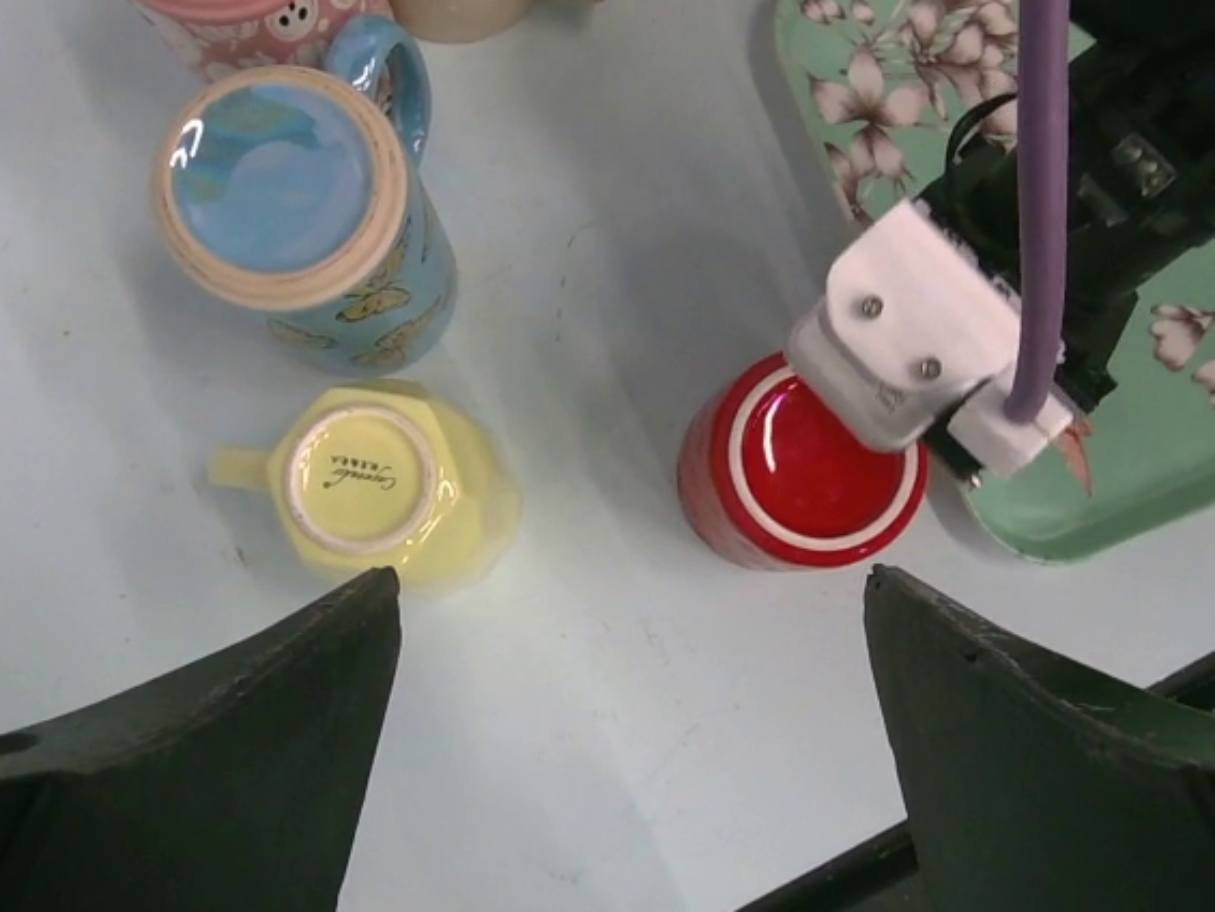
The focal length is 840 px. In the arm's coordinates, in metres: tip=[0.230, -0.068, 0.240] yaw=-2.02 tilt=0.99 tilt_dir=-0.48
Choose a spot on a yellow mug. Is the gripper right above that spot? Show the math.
Yellow mug: pixel (388, 482)
Where the gripper would land: (615, 580)
Offset right in the picture ≈ -0.073 m
Offset up in the picture ≈ 0.032 m
Picture right, in the arm's axes = (cos(yaw), sin(yaw)) = (cos(-2.02), sin(-2.02)) = (-0.434, -0.901)
Picture up, in the arm's axes = (-sin(yaw), cos(yaw)) = (0.901, -0.434)
Move = offset right × picture right + offset up × picture up = -0.073 × (-0.434, -0.901) + 0.032 × (0.901, -0.434) = (0.061, 0.052) m
Goal = tip + move = (0.230, -0.068) + (0.061, 0.052) = (0.291, -0.016) m
Distance to move = √(0.061² + 0.052²) = 0.080 m
Lined up (within 0.02 m)? 0.080 ≥ 0.02, so no
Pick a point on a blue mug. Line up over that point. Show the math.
Blue mug: pixel (280, 179)
Where the gripper would land: (615, 580)
Offset right in the picture ≈ -0.109 m
Offset up in the picture ≈ 0.130 m
Picture right, in the arm's axes = (cos(yaw), sin(yaw)) = (cos(-2.02), sin(-2.02)) = (-0.434, -0.901)
Picture up, in the arm's axes = (-sin(yaw), cos(yaw)) = (0.901, -0.434)
Move = offset right × picture right + offset up × picture up = -0.109 × (-0.434, -0.901) + 0.130 × (0.901, -0.434) = (0.164, 0.042) m
Goal = tip + move = (0.230, -0.068) + (0.164, 0.042) = (0.394, -0.026) m
Distance to move = √(0.164² + 0.042²) = 0.169 m
Lined up to begin with (within 0.02 m)? 0.169 ≥ 0.02, so no
